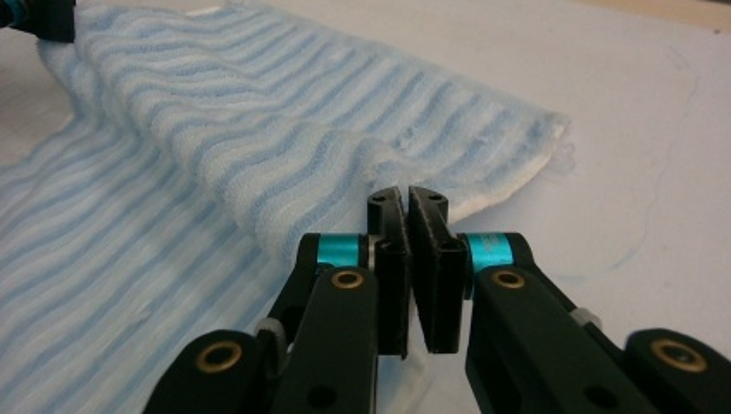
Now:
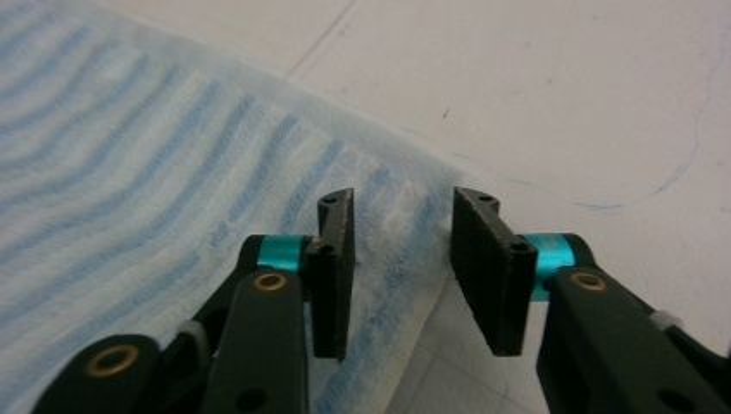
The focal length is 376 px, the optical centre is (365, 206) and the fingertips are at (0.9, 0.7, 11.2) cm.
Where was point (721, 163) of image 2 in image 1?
[666, 247]
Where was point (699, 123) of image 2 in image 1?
[648, 215]
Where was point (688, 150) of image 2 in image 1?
[639, 237]
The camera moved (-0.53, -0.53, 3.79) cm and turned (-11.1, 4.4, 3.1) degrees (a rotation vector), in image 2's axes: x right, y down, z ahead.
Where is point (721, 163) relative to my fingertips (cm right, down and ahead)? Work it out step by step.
Match in image 1: (666, 247)
Lens distortion: small
Without the rotation = (666, 247) rotated by (11.1, -4.4, -3.1) degrees = (621, 159)
Shift in x = 621 − 721 = -100 px
Pixels from centre = 621 − 365 = 256 px
Depth = (focal length × move right − pixels from centre × move ahead) / shift = (376 × (-0.53) − 256 × 3.79) / (-100) = (-199.28 − 970.24) / (-100) = -1169.52 / (-100) = 11.7 cm
Right of the camera = (x − centre x) × depth / focal length = (721 − 365) × 11.7 / 376 = 11.1 cm
Down from the camera = (y − centre y) × depth / focal length = (163 − 206) × 11.7 / 376 = -1.3 cm
Offset = (right, down, depth) − fingertips = (11.1, -1.3, 11.7) − (0.9, 0.7, 11.2) = (10.2, -2.0, 0.5) cm
Between the fingers? no
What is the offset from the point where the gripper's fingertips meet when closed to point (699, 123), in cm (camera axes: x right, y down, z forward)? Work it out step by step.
Match in image 1: (648, 215)
Lens distortion: small
Without the rotation = (648, 215) rotated by (11.1, -4.4, -3.1) degrees = (608, 129)
Shift in x = 608 − 699 = -91 px
Pixels from centre = 608 − 365 = 243 px
Depth = (focal length × move right − pixels from centre × move ahead) / shift = (376 × (-0.53) − 243 × 3.79) / (-91) = (-199.28 − 920.97) / (-91) = -1120.25 / (-91) = 12.3 cm
Right of the camera = (x − centre x) × depth / focal length = (699 − 365) × 12.3 / 376 = 10.9 cm
Down from the camera = (y − centre y) × depth / focal length = (123 − 206) × 12.3 / 376 = -2.7 cm
Offset = (right, down, depth) − fingertips = (10.9, -2.7, 12.3) − (0.9, 0.7, 11.2) = (10.0, -3.4, 1.1) cm
Between the fingers? no
